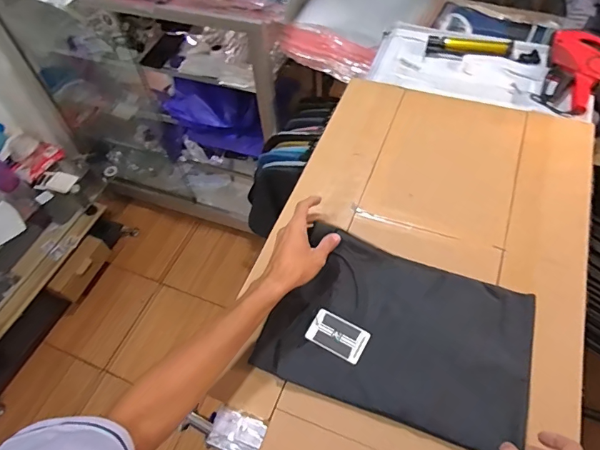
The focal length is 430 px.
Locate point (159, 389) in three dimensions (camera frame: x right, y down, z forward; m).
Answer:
(-0.156, 0.183, 0.475)

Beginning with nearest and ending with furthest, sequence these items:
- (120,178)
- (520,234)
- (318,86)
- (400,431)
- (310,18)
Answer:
(400,431)
(520,234)
(310,18)
(318,86)
(120,178)

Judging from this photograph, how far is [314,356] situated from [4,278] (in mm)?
1576

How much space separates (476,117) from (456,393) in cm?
58.4

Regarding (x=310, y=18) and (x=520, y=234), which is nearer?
(x=520, y=234)

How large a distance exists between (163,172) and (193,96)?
0.671 meters

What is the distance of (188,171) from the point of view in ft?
6.421

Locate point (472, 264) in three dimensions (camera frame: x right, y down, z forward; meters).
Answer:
(0.279, 0.064, 0.690)

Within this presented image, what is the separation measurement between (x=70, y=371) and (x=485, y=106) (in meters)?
1.683

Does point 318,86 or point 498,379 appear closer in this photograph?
point 498,379

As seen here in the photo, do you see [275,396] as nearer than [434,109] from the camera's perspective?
Yes

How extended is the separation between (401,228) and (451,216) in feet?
0.305

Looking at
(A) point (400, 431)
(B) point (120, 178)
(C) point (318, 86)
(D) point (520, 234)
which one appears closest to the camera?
(A) point (400, 431)

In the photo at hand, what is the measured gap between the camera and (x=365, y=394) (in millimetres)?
589

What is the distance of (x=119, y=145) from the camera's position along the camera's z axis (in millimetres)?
1970

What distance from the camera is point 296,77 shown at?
60.88 inches

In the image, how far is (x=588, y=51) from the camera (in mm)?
904

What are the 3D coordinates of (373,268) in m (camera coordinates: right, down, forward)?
(0.117, 0.070, 0.681)

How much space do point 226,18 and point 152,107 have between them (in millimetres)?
838

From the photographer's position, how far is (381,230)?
0.744 m

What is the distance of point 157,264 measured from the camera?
1.866m

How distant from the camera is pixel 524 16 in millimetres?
1270

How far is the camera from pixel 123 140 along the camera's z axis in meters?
1.956
